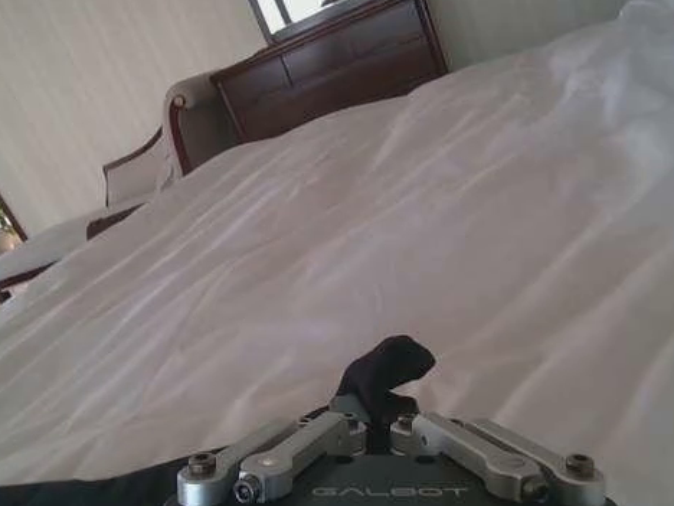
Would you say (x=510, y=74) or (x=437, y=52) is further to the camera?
(x=437, y=52)

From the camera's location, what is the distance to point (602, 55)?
2.546ft

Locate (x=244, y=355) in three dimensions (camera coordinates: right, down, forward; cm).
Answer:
(-6.6, 7.3, 40.1)

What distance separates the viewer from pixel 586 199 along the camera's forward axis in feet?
1.40

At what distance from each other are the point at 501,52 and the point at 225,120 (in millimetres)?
1586

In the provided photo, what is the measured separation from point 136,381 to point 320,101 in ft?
8.69

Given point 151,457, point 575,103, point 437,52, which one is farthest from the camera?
point 437,52

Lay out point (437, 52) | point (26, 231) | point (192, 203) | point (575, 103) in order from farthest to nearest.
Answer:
1. point (26, 231)
2. point (437, 52)
3. point (192, 203)
4. point (575, 103)

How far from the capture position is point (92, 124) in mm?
3759

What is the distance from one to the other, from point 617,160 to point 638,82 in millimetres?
198

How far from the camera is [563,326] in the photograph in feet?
1.01

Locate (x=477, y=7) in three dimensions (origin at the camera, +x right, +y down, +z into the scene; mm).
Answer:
(755, -1316, 3065)

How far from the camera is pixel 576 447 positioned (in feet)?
0.75

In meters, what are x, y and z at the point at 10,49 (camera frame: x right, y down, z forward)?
(-2.081, -1.295, 3.646)

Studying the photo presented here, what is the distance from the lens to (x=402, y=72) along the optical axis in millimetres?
2798

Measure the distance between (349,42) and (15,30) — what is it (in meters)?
2.26

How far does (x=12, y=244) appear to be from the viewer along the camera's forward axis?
5274mm

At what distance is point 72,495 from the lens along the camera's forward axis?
308 millimetres

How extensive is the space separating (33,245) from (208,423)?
3.58m

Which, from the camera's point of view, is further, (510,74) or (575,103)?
(510,74)

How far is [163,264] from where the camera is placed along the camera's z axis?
0.72 meters

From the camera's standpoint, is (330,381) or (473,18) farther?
(473,18)

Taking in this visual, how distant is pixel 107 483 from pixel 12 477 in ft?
0.35
